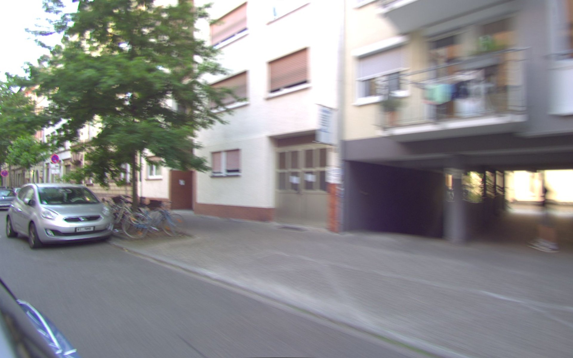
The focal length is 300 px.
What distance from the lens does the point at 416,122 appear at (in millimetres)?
7425

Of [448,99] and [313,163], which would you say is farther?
[313,163]

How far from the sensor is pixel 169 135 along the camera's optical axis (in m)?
7.82

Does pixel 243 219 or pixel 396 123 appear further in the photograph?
pixel 243 219

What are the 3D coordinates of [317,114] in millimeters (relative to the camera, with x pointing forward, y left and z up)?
(9404, -1117, 1960)

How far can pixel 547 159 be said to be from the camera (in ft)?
30.1

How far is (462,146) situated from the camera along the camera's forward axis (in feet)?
22.1

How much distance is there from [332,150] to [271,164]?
2805 mm

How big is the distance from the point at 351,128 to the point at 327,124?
2.34 feet

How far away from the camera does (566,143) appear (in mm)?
5626

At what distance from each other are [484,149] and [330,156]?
13.4 ft

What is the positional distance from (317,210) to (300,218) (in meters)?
0.78

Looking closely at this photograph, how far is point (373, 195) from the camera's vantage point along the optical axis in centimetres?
1006

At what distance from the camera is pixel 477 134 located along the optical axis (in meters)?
6.56

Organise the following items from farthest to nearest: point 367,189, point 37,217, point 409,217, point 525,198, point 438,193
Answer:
point 525,198 > point 438,193 > point 409,217 > point 367,189 > point 37,217

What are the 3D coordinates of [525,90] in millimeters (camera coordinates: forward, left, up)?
(5650, -4618, 1621)

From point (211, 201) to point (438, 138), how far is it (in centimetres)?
936

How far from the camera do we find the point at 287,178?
419 inches

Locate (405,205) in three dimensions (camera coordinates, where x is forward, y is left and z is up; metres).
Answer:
(12.36, -5.13, -1.10)

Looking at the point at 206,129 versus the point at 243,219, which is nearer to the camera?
the point at 243,219

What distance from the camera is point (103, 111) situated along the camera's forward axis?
9259 mm

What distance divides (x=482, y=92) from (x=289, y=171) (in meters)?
6.07

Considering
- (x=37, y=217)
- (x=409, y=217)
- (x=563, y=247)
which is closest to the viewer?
(x=563, y=247)
